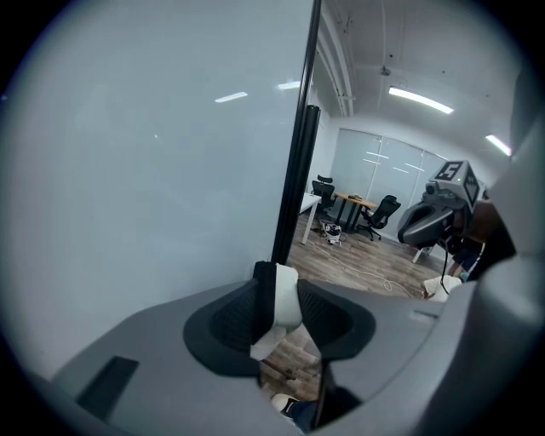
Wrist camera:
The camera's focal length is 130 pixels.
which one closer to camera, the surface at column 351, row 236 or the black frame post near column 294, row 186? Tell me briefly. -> Looks like the black frame post near column 294, row 186.
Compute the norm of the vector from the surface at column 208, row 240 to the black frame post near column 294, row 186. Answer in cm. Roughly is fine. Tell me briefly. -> Approximately 12 cm.
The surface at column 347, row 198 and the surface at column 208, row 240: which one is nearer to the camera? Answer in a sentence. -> I'd say the surface at column 208, row 240.
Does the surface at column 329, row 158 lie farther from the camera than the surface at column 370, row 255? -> Yes
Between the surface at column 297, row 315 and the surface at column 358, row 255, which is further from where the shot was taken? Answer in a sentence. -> The surface at column 358, row 255 is further away.
